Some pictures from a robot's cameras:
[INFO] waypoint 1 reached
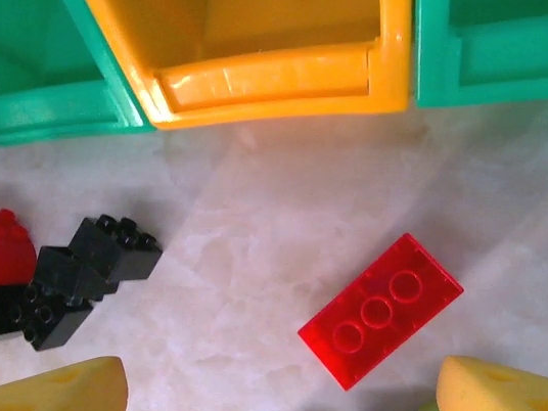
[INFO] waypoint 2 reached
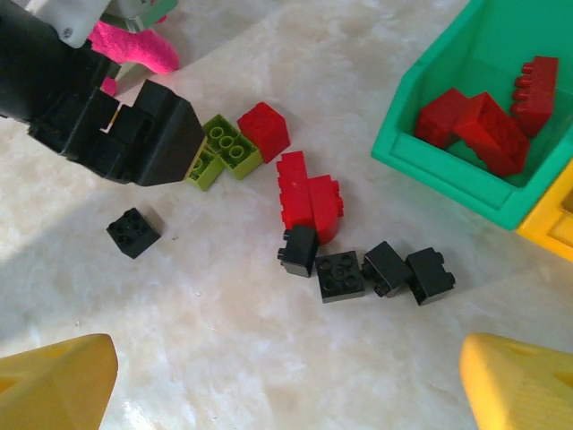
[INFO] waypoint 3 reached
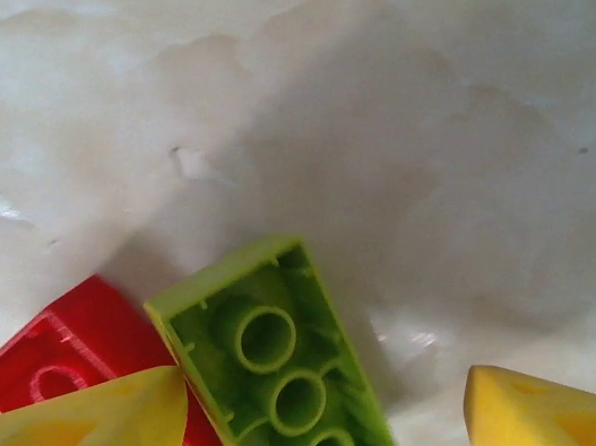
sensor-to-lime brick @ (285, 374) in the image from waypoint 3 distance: 9.6 centimetres
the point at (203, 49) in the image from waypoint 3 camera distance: 10.0 centimetres
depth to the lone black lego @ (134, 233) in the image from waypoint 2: 30.4 centimetres
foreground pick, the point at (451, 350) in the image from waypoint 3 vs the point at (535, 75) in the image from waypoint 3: the point at (535, 75) in the image from waypoint 3
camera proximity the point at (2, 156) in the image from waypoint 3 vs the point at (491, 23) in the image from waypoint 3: the point at (491, 23) in the image from waypoint 3
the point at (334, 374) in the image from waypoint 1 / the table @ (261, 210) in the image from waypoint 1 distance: 8.8 centimetres
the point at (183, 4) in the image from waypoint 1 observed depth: 20.9 centimetres
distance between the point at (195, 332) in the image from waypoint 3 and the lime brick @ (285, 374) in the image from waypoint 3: 2.1 centimetres
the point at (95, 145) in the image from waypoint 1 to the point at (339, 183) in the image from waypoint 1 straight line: 15.5 centimetres
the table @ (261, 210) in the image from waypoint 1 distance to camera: 21.0 centimetres
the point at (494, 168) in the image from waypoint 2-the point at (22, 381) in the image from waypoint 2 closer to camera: the point at (22, 381) in the image from waypoint 2
